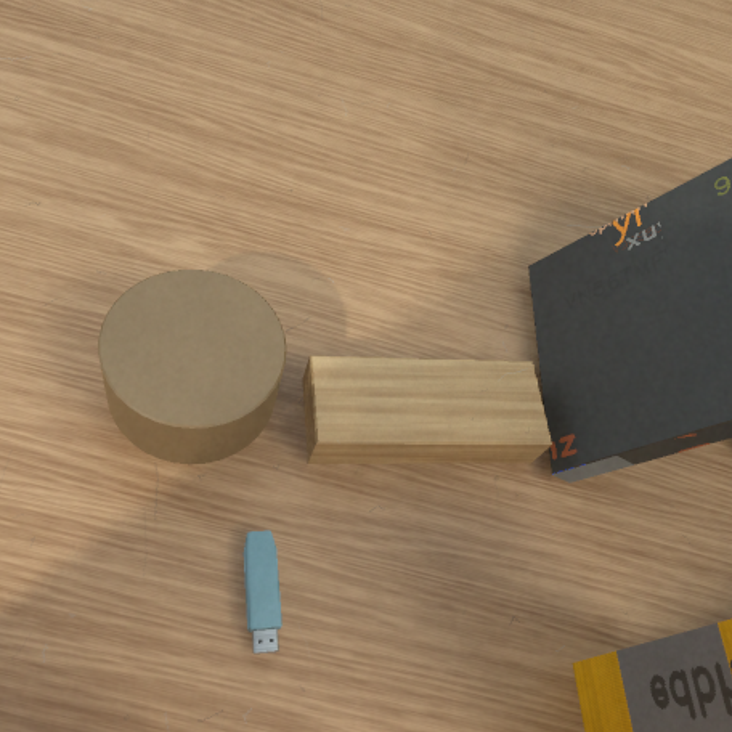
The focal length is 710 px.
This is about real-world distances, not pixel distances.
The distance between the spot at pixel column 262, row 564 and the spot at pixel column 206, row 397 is 58 millimeters.
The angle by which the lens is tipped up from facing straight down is 32 deg.
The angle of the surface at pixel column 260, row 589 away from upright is 90 deg.
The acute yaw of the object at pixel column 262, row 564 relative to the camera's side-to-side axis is 82 deg.
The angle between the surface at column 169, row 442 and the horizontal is 90 deg.
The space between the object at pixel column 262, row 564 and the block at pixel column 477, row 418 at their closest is 30 millimeters.
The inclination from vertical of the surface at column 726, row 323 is 31 deg.
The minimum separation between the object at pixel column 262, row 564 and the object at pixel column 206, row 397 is 29 millimeters.
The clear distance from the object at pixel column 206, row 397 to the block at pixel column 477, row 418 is 10 millimeters.
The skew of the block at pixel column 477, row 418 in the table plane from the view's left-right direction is 6 deg.
